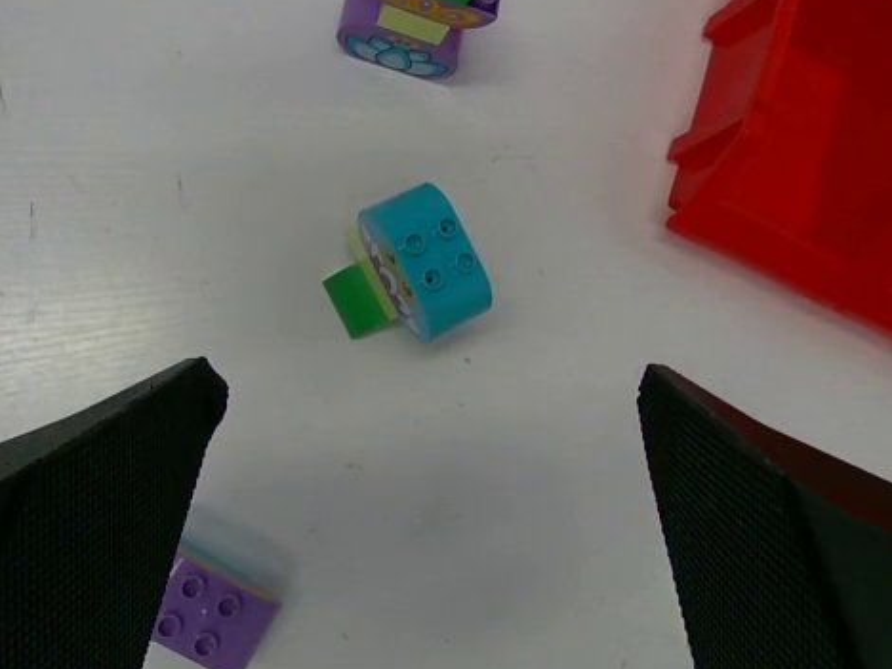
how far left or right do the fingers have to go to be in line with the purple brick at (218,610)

Left: 8.6cm.

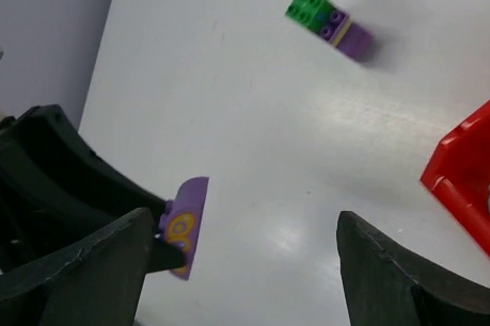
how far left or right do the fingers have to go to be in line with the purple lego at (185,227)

Left: 3.8cm.

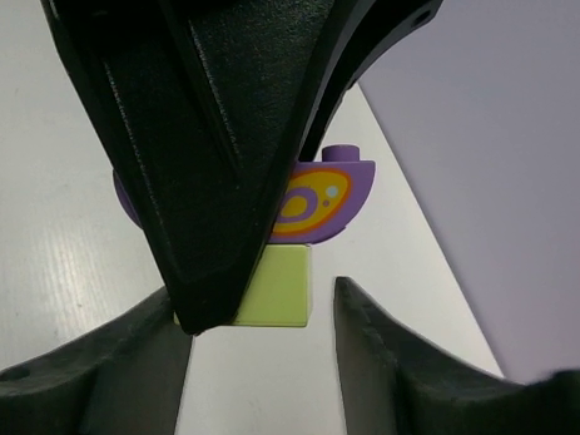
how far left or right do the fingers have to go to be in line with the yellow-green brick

Right: 0.4cm.

